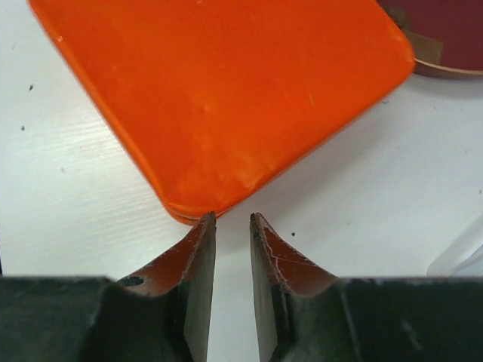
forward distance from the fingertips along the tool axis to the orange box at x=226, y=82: 8.4 centimetres
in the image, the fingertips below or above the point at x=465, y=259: above
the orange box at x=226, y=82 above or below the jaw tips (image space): above
